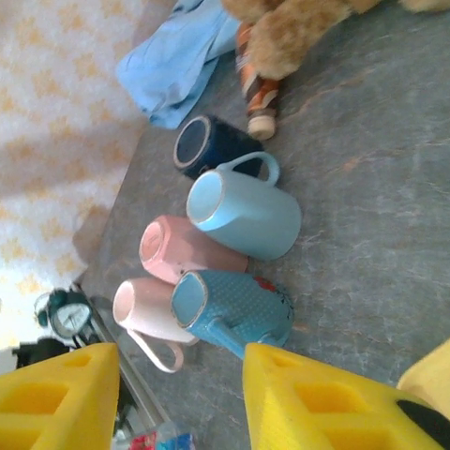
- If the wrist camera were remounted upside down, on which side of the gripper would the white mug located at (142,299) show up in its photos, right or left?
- right
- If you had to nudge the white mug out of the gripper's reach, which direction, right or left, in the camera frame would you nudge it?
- left
